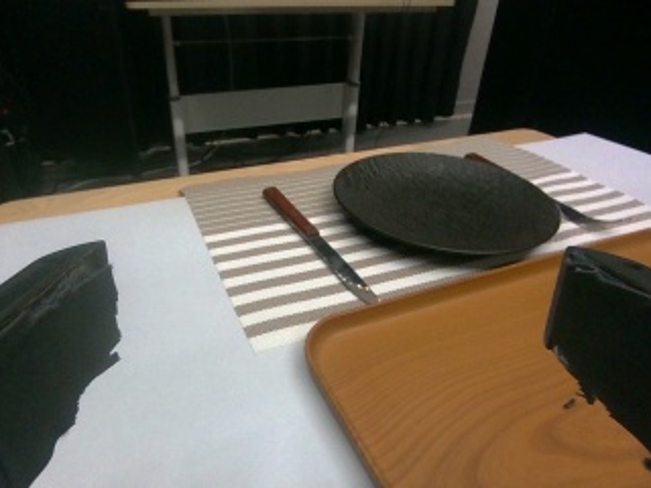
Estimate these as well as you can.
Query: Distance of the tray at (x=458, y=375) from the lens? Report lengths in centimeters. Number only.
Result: 27.1
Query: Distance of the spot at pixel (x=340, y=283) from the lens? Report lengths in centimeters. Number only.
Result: 34.4
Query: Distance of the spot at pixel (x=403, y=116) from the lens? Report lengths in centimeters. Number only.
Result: 257.5
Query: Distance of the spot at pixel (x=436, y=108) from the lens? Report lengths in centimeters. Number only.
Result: 261.9
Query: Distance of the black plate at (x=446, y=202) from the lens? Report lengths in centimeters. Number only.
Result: 45.6
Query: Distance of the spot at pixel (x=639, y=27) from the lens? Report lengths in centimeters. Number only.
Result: 114.7
